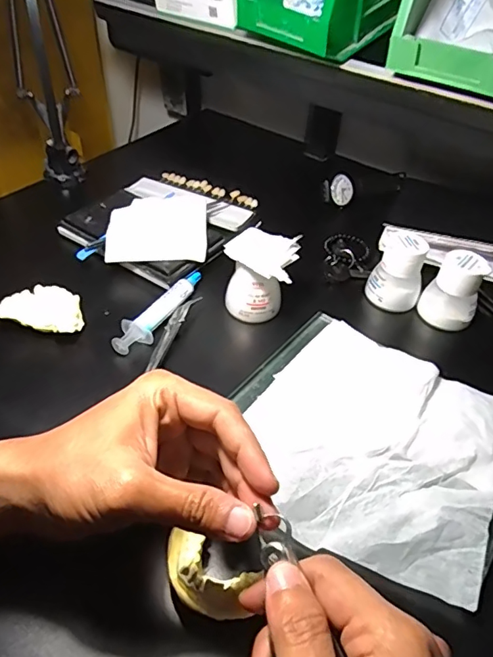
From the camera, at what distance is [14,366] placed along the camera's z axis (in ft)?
1.341

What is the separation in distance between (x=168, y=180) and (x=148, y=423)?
17.18 inches

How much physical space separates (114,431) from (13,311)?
215 mm

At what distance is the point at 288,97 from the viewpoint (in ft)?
2.295

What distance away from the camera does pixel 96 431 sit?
0.816 feet

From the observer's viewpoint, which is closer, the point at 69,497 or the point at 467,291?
the point at 69,497

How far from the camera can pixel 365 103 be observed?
50.6 cm

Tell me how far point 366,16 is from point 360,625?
46.2cm

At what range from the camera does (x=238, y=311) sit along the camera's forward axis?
1.475ft

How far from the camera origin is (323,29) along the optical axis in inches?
15.79

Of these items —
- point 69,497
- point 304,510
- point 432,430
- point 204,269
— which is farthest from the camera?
point 204,269

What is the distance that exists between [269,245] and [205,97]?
47.0 centimetres

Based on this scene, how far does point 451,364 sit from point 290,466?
24.2 centimetres

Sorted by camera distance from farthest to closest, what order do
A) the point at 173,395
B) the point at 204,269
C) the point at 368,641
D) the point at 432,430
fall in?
the point at 204,269, the point at 432,430, the point at 173,395, the point at 368,641

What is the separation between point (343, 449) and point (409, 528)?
6.4 cm

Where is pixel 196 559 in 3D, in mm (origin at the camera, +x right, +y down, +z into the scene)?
(-27, 127, 276)

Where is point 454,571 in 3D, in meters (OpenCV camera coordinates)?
(0.122, 0.143, 0.295)

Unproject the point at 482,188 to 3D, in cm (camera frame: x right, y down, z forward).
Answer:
(26.9, -16.0, 57.3)

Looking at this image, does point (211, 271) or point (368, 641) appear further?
point (211, 271)

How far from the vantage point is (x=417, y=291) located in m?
0.475

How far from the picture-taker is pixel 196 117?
2.592 feet

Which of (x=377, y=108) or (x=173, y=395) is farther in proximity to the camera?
(x=377, y=108)

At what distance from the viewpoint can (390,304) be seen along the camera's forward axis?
1.568ft
